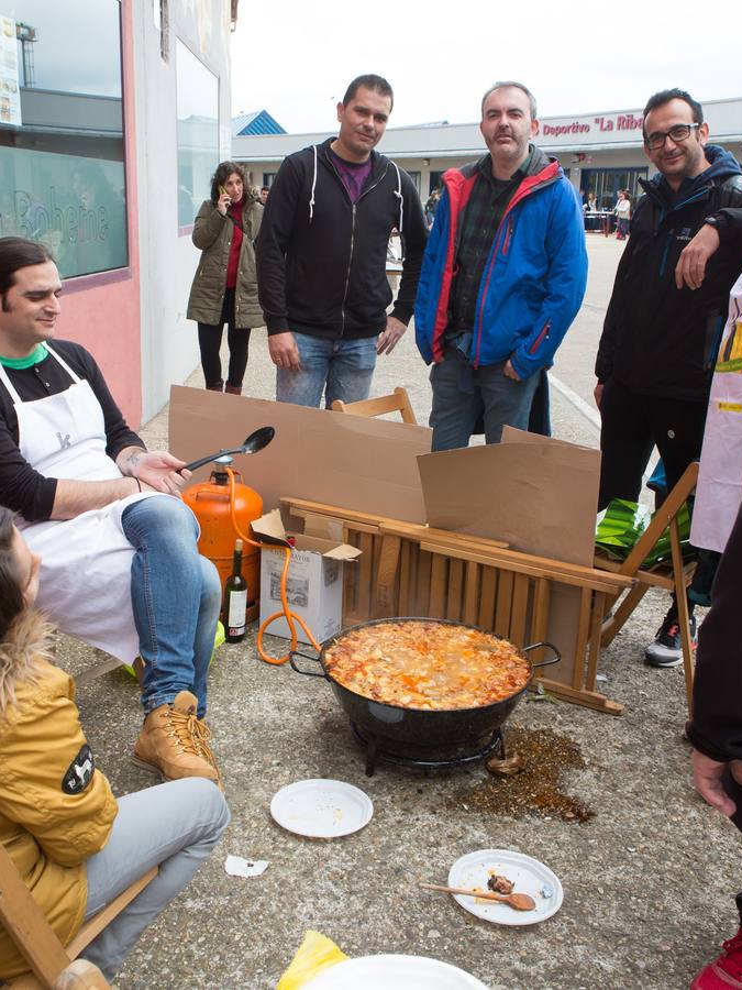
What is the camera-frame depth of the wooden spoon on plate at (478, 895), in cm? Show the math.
Opposite edges: (420, 883), (536, 906)
True size across the view: about 31.2 cm
Size in the image = sqrt((536 - 420)^2 + (906 - 883)^2) = 118 px
Focal length: about 910 px
Distance = focal length * true size / size in the image = 910 * 31.2 / 118 = 240.6 cm
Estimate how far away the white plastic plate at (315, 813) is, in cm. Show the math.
Opposite edges: (268, 809), (374, 809)
True size across the view: about 32.5 cm
Size in the image = 374 - 268 = 106 px
Distance = focal length * true size / size in the image = 910 * 32.5 / 106 = 279.0 cm
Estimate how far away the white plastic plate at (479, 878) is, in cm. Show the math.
Opposite edges: (447, 873), (563, 902)
True size across the view: about 32.9 cm
Size in the image = sqrt((563 - 447)^2 + (902 - 873)^2) = 120 px
Distance = focal length * true size / size in the image = 910 * 32.9 / 120 = 249.5 cm
